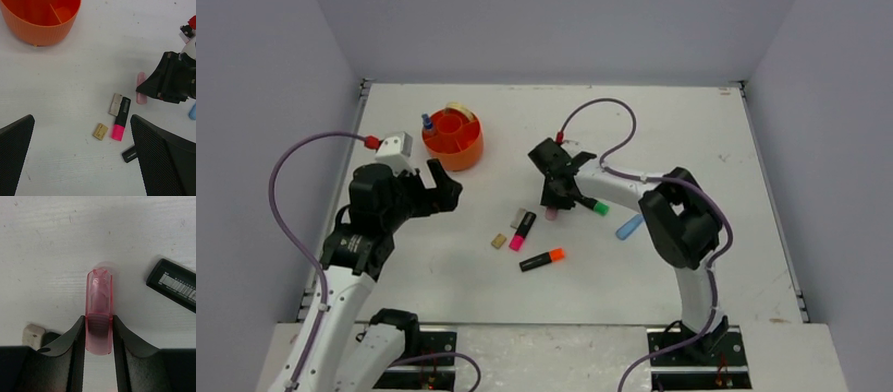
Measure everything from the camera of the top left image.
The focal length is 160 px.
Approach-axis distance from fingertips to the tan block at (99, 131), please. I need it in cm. About 10.2 centimetres.
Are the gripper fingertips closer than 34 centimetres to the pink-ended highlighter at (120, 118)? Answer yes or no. Yes.
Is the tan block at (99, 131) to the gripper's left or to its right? Right.
